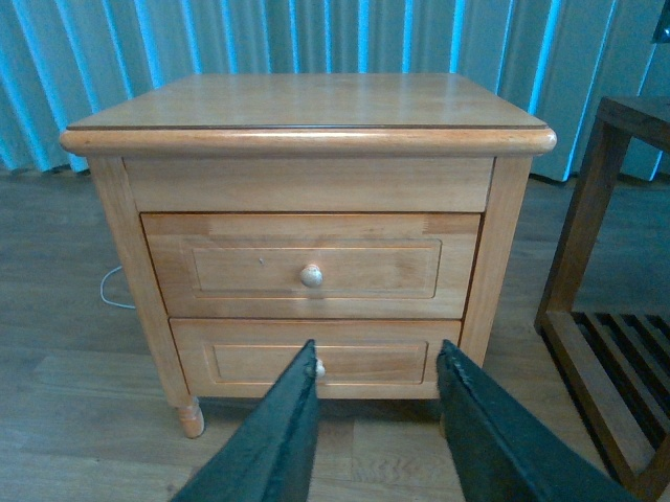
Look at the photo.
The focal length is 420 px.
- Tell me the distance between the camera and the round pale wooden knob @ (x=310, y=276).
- 464 millimeters
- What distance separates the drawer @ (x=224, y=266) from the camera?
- 480 millimeters
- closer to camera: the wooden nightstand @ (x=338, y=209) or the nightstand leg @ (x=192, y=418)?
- the wooden nightstand
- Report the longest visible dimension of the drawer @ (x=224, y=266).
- 364 millimeters
